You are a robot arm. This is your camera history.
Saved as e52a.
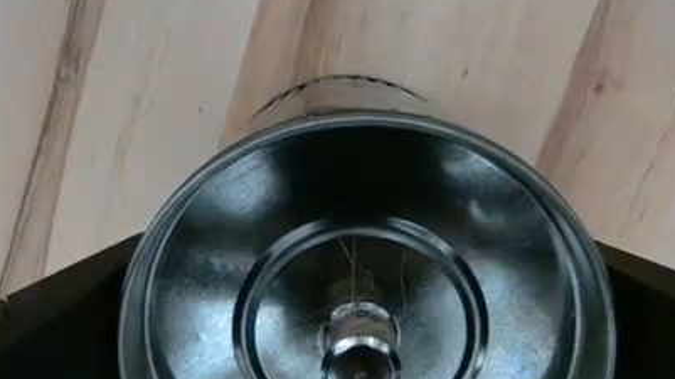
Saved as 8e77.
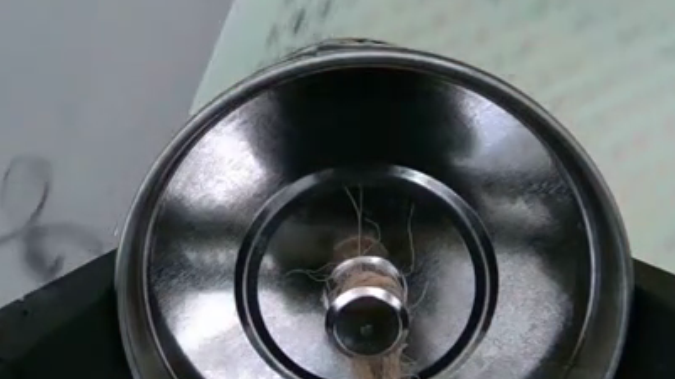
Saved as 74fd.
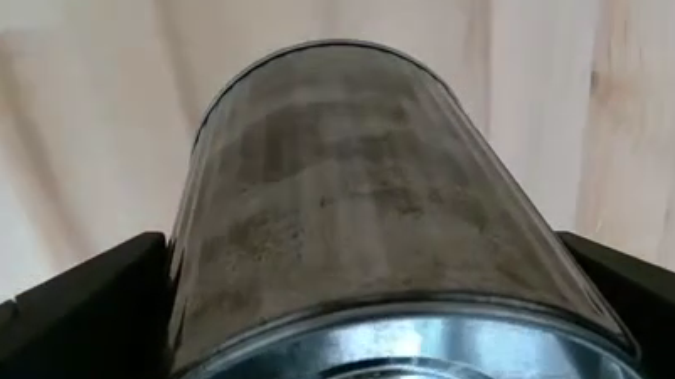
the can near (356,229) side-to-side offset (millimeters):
4 left
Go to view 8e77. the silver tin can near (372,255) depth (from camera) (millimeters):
87
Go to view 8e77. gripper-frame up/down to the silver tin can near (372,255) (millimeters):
13 up
